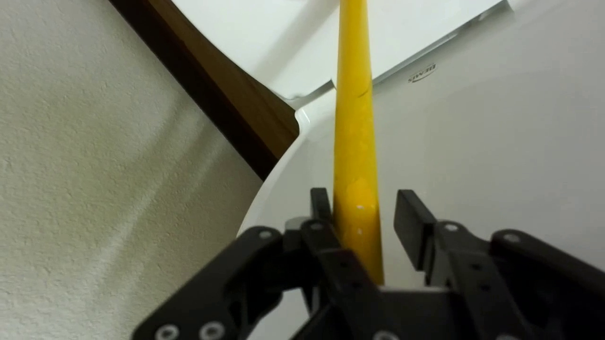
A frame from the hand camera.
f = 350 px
Which is more close to camera, point x=106, y=311 or point x=231, y=48? Answer: Point x=231, y=48 is nearer the lens.
Point x=224, y=285 vs point x=587, y=96: is the first one farther from the camera? Reply YES or NO. Answer: NO
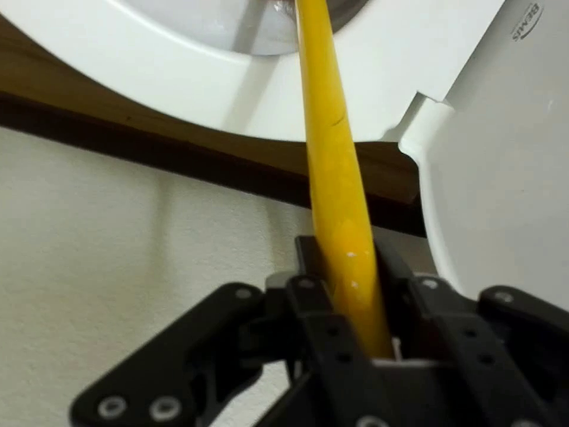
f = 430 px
Which is more close to camera, point x=96, y=155 or point x=412, y=63? Answer: Point x=412, y=63 is nearer the lens.
Point x=394, y=359 vs point x=216, y=45: is the first one farther from the camera? Reply YES or NO. Answer: NO
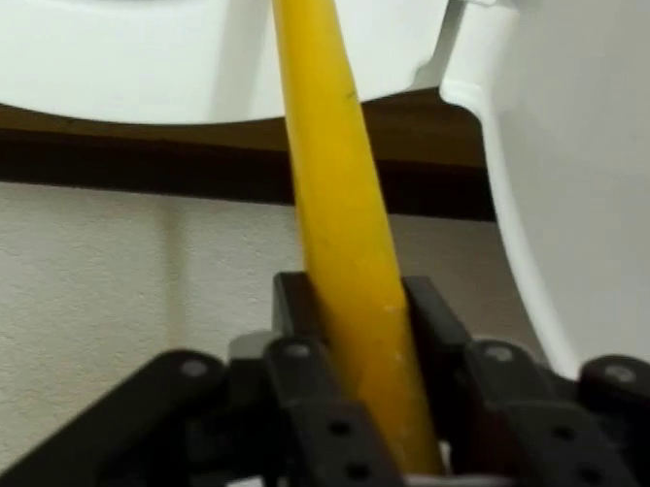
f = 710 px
Which is more close to camera, point x=246, y=266 or point x=383, y=153? Answer: Point x=246, y=266 is nearer the lens.
Point x=556, y=401 vs point x=142, y=227: is the first one farther from the camera? Reply YES or NO. Answer: NO
